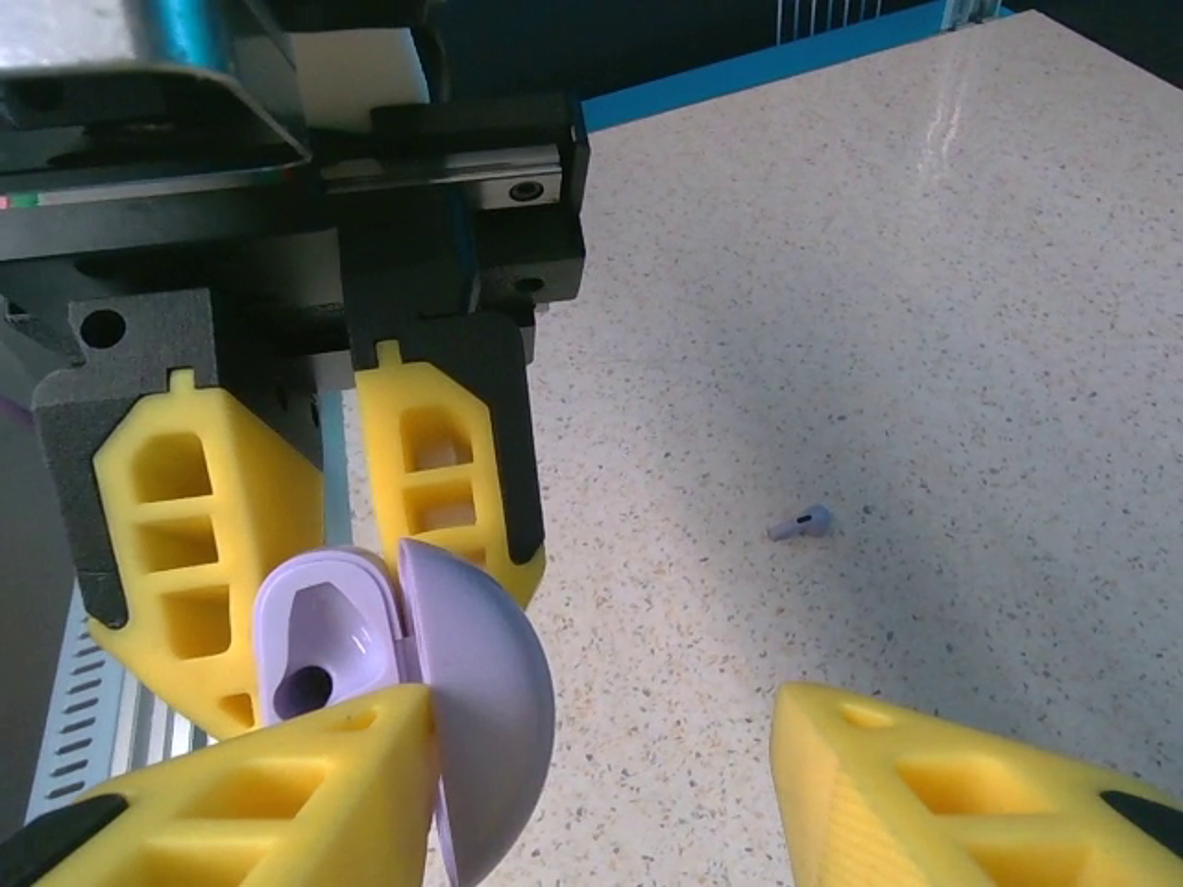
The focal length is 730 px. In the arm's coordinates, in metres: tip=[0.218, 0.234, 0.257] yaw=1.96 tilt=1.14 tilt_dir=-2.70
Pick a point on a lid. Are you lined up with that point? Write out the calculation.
Lid: at (477, 710)
Going straight down, the gripper lands: below the picture
Offset right in the picture ≈ -0.015 m
Offset up in the picture ≈ 0.000 m
Picture right, in the arm's axes = (cos(yaw), sin(yaw)) = (cos(1.96), sin(1.96)) = (-0.379, 0.925)
Picture up, in the arm's axes = (-sin(yaw), cos(yaw)) = (-0.925, -0.379)
Move = offset right · picture right + offset up · picture up = -0.015 · (-0.379, 0.925) + 0.000 · (-0.925, -0.379) = (0.006, -0.014) m
New position = tip + move = (0.218, 0.234) + (0.006, -0.014) = (0.224, 0.220) m
Distance to move = √(0.006² + (-0.014)²) = 0.015 m
Lined up (within 0.02 m)? 0.015 < 0.02, so yes
